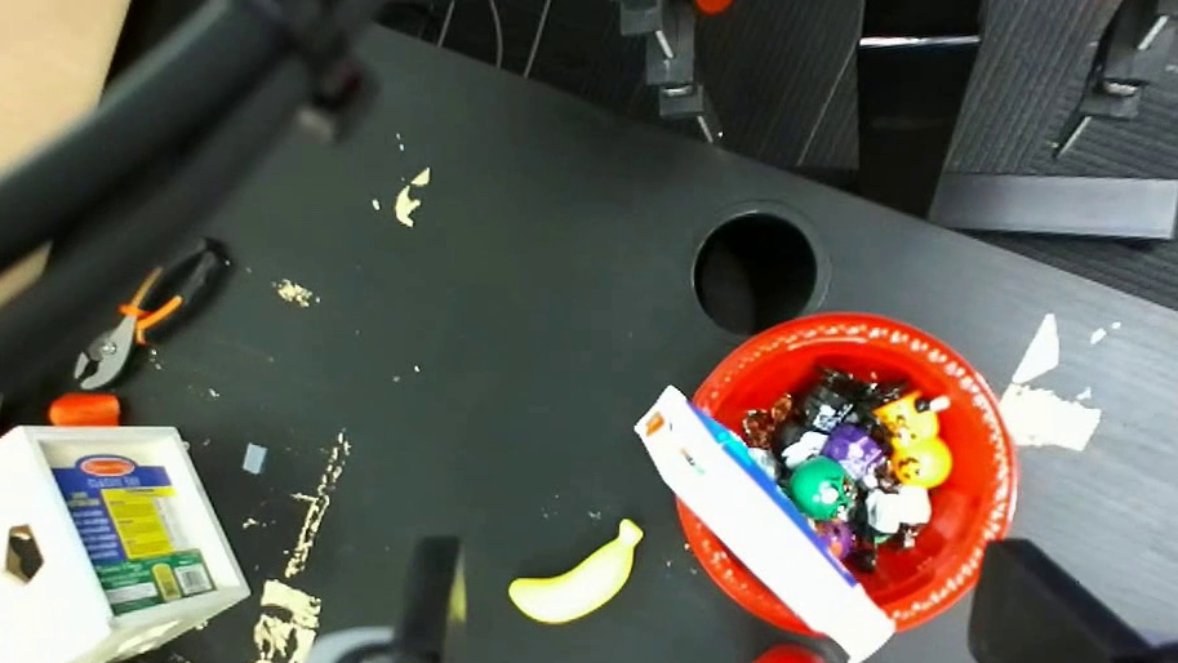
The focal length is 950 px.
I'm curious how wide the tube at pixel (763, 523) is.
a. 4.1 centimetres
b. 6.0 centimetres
a. 4.1 centimetres
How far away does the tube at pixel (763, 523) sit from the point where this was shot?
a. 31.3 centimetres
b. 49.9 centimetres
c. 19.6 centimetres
b. 49.9 centimetres
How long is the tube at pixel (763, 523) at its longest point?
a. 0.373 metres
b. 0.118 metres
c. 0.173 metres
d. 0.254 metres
c. 0.173 metres
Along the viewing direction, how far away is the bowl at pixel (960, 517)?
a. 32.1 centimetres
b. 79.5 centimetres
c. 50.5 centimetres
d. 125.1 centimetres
c. 50.5 centimetres
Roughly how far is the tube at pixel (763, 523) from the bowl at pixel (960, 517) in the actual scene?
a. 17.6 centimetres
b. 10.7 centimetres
b. 10.7 centimetres
